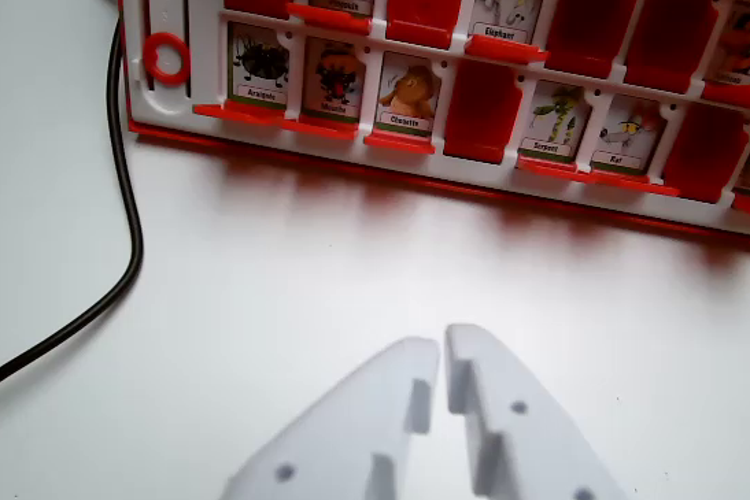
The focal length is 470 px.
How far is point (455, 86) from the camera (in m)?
0.192
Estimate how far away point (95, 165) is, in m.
0.209
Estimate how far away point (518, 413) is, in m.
0.078
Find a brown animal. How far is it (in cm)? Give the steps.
Pixel: (412, 93)
Edges: (393, 90), (434, 93)
Size in the image = √((434 - 393)² + (93 - 90)²) = 41 px
Physical size ≈ 1.7 cm
Distance from the camera = focal length × physical size / size in the image = 470 × 1.7 / 41 = 19.5 cm
